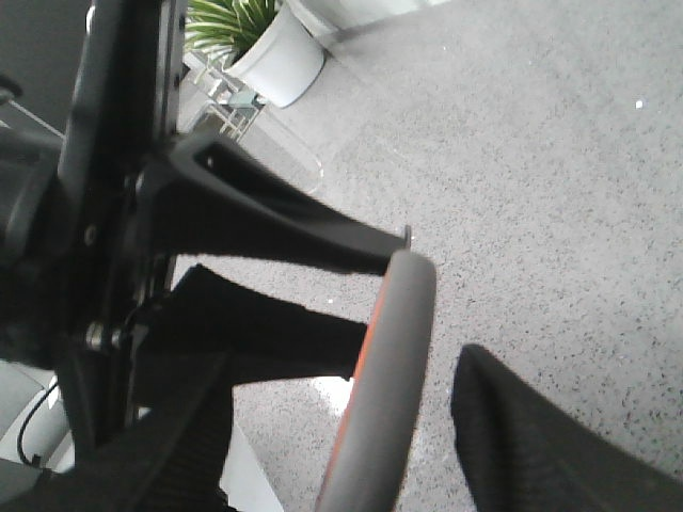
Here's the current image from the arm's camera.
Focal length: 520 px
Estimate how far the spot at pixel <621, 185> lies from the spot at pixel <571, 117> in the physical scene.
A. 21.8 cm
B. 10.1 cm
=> B
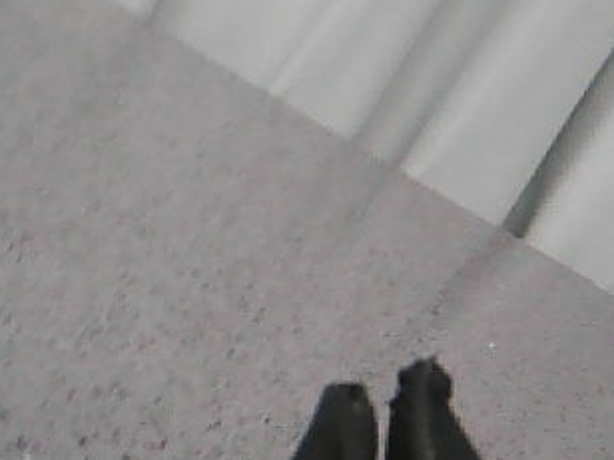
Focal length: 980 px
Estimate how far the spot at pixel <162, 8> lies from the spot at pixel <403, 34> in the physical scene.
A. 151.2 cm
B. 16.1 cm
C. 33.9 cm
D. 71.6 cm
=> B
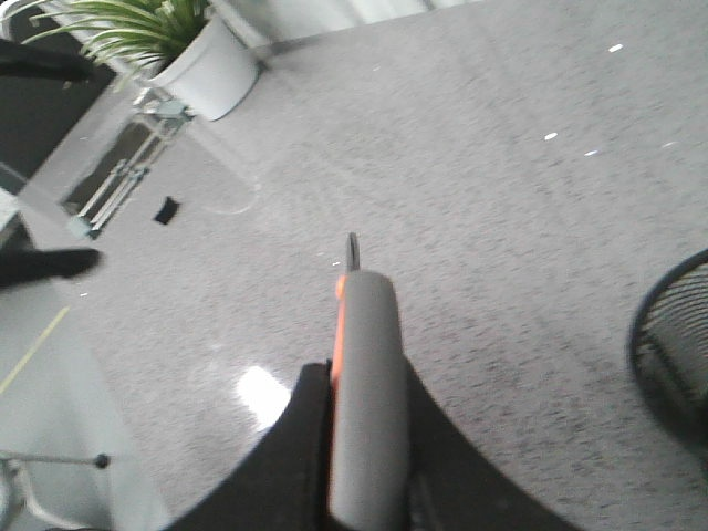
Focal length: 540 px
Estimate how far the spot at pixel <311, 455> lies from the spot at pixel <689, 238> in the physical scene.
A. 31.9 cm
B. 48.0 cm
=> A
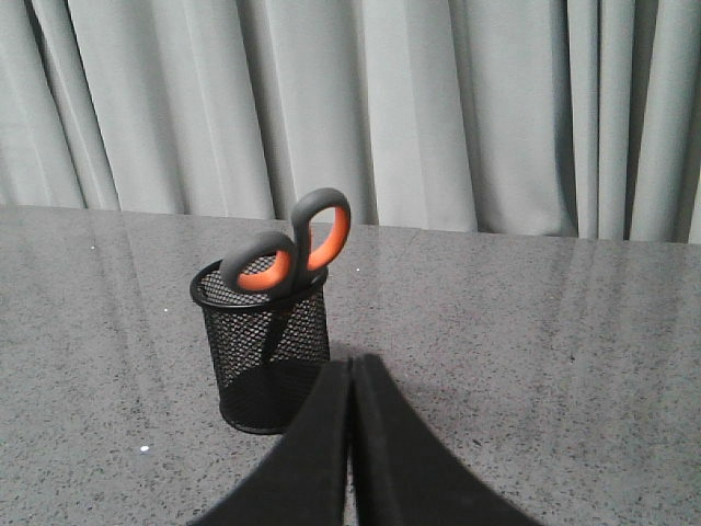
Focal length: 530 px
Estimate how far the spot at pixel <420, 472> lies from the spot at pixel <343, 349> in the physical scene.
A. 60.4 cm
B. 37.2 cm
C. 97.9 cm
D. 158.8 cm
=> B
